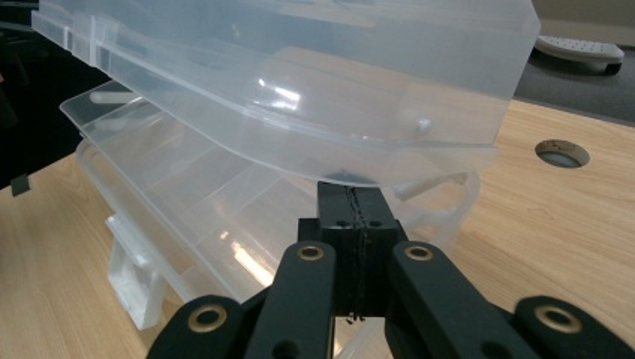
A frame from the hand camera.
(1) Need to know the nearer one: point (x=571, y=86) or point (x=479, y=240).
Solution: point (x=479, y=240)
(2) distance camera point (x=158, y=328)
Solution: roughly 27.0 cm
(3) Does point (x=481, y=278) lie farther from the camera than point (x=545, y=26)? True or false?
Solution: false
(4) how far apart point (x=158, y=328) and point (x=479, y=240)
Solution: roughly 28.9 cm
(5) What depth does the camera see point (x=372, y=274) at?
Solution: roughly 8.4 cm
